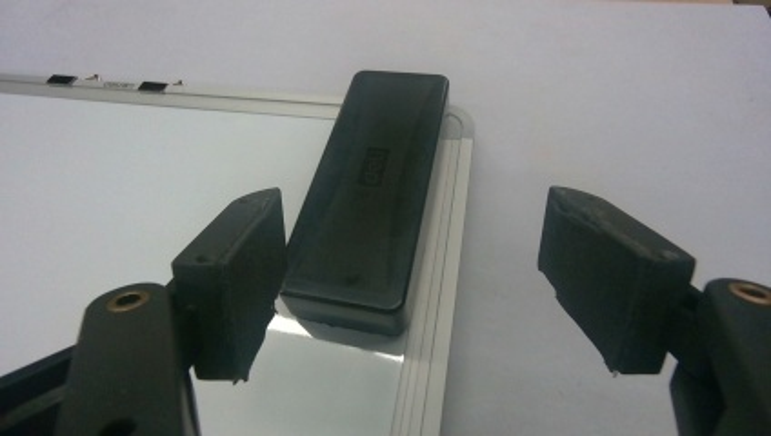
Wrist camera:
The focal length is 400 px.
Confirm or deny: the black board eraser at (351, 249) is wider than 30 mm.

Yes.

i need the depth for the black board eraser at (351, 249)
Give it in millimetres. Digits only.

148

